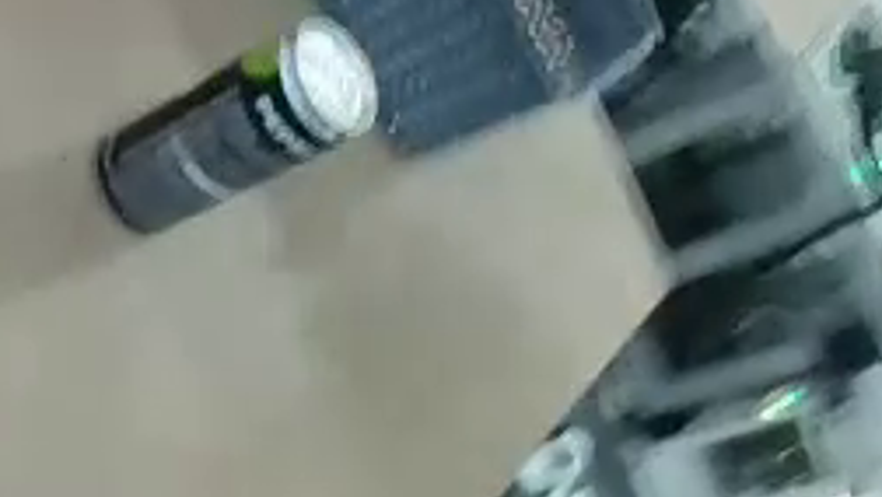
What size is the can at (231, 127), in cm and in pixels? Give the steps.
Real size ≈ 14.2 cm
Edge pixels: (103, 192), (366, 60)
Size in pixels = √((366 - 103)² + (192 - 60)²) = 294 px
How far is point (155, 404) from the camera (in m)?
0.606
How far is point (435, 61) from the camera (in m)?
0.764
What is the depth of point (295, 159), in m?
0.564
